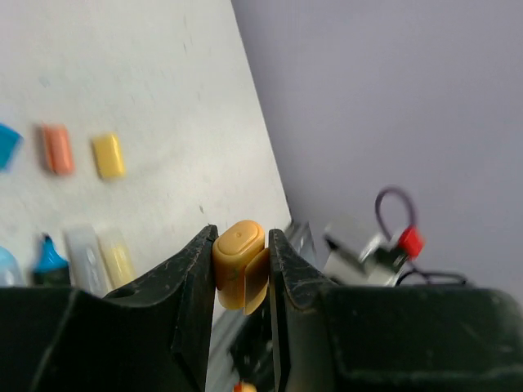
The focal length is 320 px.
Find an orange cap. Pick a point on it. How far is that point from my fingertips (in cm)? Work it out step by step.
Where the fingertips would meet: at (243, 235), depth ≈ 14.9 cm
Orange cap: at (59, 154), depth ≈ 26.7 cm
Ahead = object depth - fingertip depth = 26.7 - 14.9 = 11.8 cm
Right of the fingertips ≈ -15.9 cm
Down from the fingertips ≈ -5.4 cm
Total distance = √(ahead² + right² + down²) = √(11.8² + (-15.9)² + (-5.4)²) = 20.5 cm
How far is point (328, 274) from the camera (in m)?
0.28
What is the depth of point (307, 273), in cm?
9.0
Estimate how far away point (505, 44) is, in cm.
50.2
